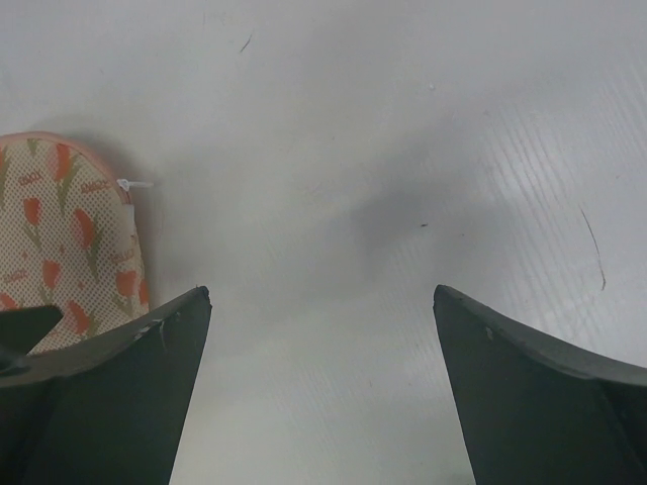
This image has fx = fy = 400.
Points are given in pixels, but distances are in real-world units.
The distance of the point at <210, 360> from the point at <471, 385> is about 25.7 centimetres.
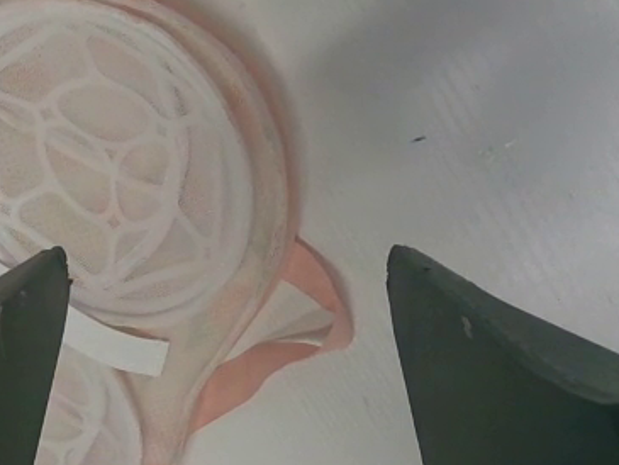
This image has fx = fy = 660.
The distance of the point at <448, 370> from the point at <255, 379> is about 19.8 centimetres.
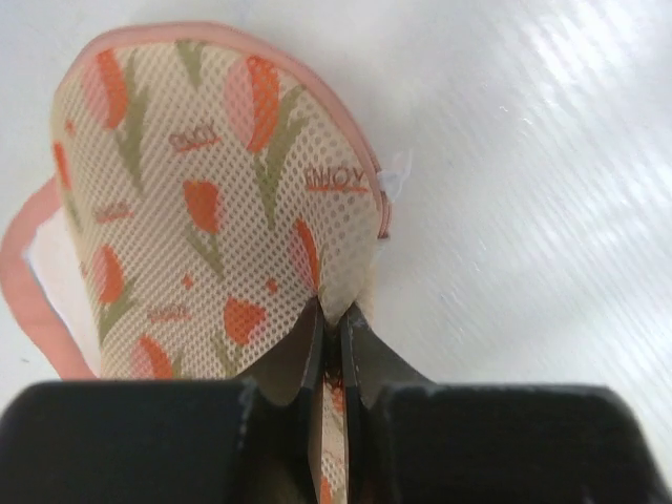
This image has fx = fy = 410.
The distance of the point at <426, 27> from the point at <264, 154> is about 7.7 centimetres.
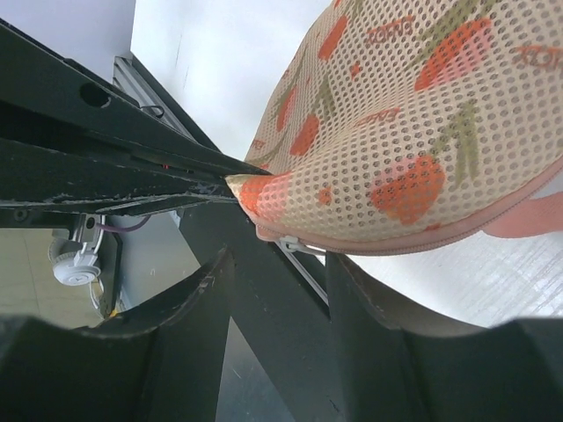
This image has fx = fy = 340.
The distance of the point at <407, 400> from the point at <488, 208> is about 6.7 centimetres.
